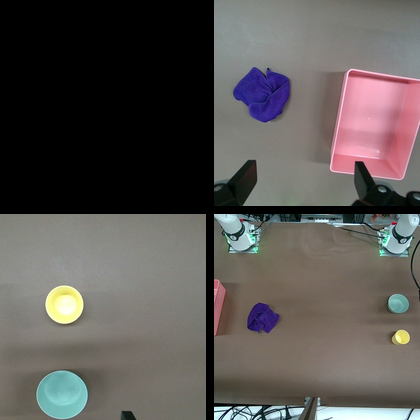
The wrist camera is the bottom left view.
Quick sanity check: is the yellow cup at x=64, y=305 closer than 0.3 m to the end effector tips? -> no
